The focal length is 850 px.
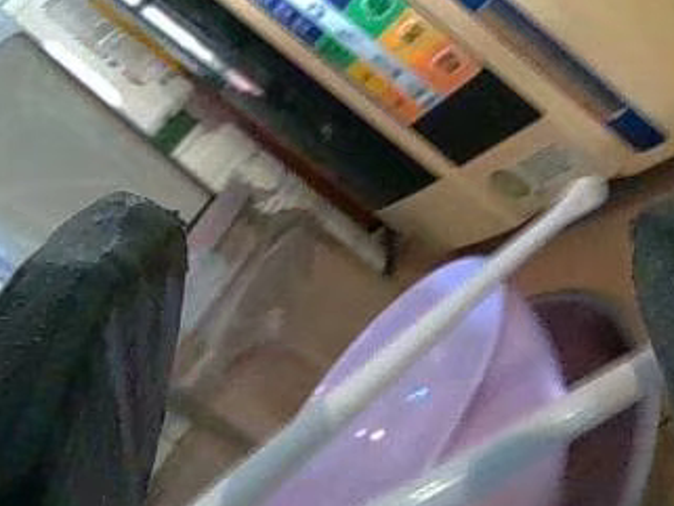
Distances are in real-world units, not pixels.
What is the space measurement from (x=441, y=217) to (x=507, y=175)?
7.2 centimetres

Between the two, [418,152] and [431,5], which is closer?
[431,5]

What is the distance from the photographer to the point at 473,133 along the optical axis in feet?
1.214

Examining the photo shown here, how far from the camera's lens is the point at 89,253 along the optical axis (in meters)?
0.080

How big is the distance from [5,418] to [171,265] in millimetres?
34

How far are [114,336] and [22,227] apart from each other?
36.1 centimetres

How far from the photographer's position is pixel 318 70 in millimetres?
399

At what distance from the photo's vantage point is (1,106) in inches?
16.42

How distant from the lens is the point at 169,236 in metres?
0.094

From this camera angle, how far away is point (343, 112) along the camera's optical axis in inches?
16.49

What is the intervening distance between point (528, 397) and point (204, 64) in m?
0.304

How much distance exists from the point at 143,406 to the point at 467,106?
292 millimetres

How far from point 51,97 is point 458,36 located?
217mm

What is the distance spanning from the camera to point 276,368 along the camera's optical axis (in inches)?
16.46

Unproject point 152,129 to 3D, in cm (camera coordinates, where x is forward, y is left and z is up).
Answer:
(59.9, 13.2, 8.9)

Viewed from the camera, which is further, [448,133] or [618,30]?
[448,133]

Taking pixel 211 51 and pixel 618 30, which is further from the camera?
pixel 211 51

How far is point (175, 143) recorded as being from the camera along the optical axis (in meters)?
0.604

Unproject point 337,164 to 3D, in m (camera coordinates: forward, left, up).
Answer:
(0.470, 0.000, 0.050)

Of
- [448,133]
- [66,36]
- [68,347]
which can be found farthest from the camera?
[66,36]

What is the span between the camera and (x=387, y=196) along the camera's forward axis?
1.519ft

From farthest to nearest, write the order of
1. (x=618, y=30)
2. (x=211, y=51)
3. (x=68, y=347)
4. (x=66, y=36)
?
(x=66, y=36) → (x=211, y=51) → (x=618, y=30) → (x=68, y=347)

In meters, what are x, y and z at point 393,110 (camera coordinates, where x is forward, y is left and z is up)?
(0.390, -0.026, 0.067)
